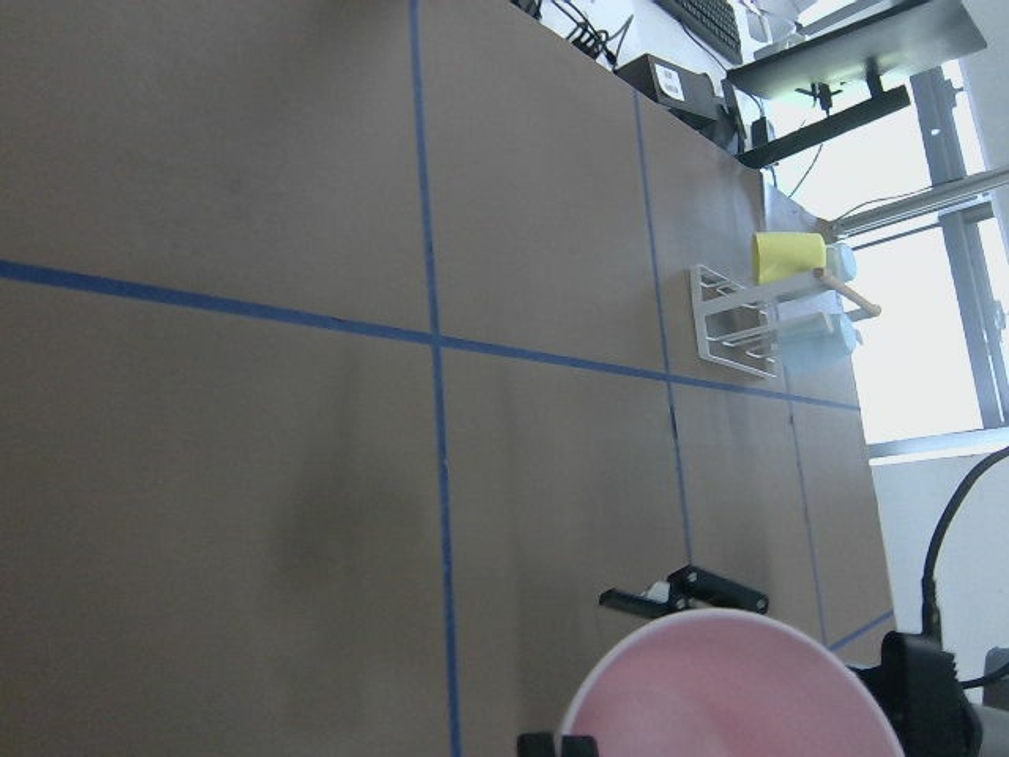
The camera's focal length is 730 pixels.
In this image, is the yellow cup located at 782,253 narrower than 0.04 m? nope
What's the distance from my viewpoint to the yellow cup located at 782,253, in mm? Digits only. 938
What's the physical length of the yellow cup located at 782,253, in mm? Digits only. 88
